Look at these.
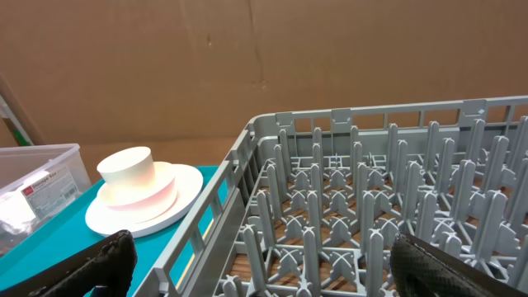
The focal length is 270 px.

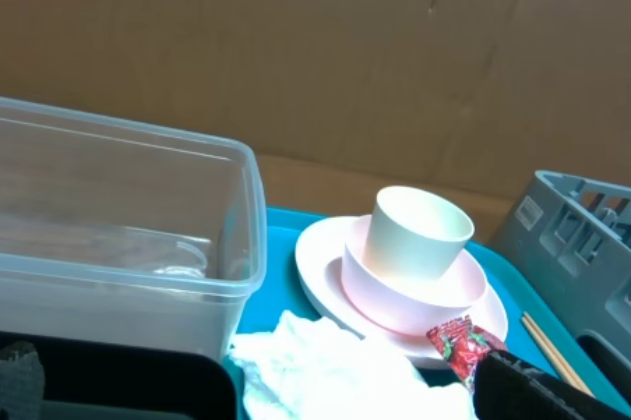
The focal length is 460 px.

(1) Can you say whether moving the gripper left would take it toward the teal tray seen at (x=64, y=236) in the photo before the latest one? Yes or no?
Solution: Yes
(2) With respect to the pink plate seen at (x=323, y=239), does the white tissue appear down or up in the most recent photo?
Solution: Down
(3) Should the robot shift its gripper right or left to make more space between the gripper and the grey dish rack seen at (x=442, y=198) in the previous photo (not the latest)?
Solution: Left
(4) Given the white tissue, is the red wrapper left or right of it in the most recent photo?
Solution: Right
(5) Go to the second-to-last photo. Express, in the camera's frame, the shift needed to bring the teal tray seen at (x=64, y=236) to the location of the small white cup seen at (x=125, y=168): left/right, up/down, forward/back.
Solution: 4.4 inches right, 4.2 inches up, 1.4 inches back
